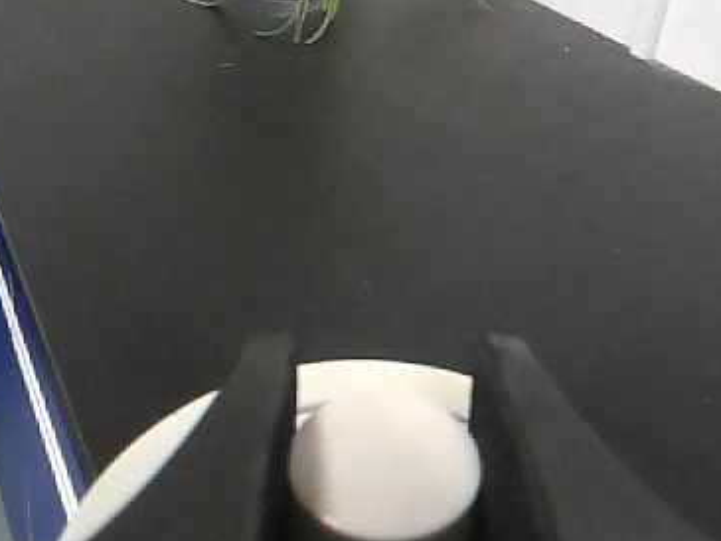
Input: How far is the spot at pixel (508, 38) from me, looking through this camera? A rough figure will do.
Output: From the lens, the spot at pixel (508, 38) is about 1.11 m away.
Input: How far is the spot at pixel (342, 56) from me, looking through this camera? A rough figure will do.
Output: From the lens, the spot at pixel (342, 56) is about 1.01 m away.
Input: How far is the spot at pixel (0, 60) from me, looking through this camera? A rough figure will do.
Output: From the lens, the spot at pixel (0, 60) is about 0.91 m away.
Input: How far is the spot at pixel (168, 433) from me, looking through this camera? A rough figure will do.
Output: From the lens, the spot at pixel (168, 433) is about 0.14 m away.
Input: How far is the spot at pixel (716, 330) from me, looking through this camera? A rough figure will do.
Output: From the lens, the spot at pixel (716, 330) is about 0.64 m away.
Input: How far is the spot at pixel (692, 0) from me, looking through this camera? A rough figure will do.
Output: From the lens, the spot at pixel (692, 0) is about 1.03 m away.
